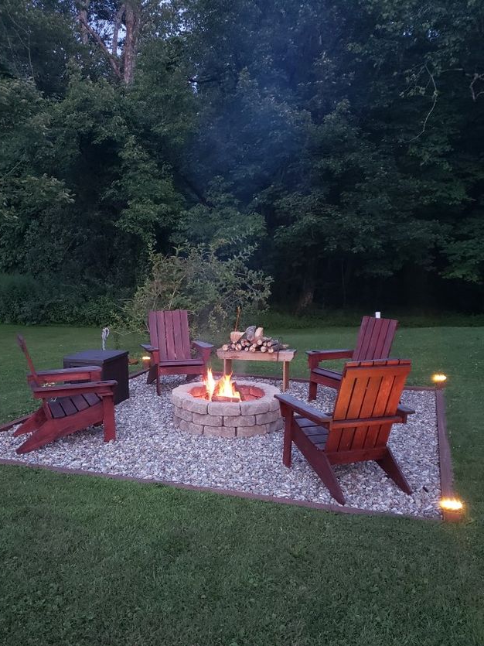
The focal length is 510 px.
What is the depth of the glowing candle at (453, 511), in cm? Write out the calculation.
Opposite edges: (439, 508), (465, 508)
True size ≈ 14.9 cm
Size in pixels = 465 − 439 = 26 px
Distance = focal length × true size ÷ size in pixels = 510 × 14.9 ÷ 26 = 292.3 cm
